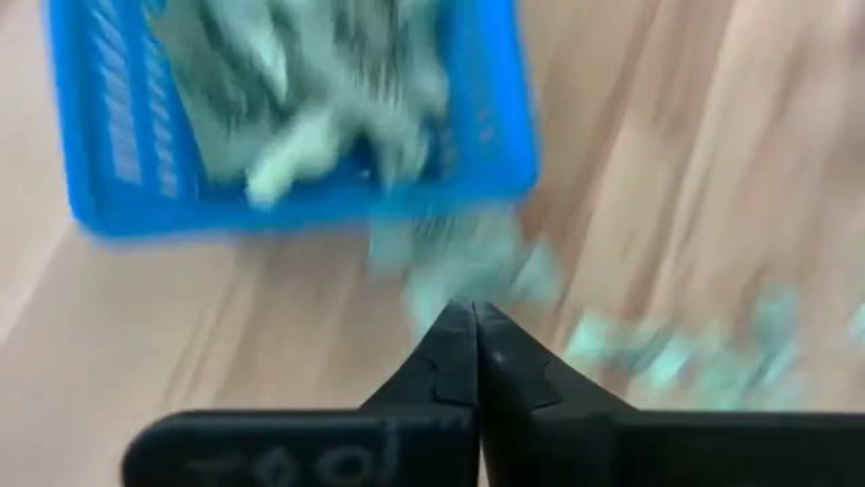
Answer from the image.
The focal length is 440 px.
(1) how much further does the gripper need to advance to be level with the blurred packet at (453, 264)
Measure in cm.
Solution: ~6.9 cm
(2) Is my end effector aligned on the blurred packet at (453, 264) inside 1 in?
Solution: yes
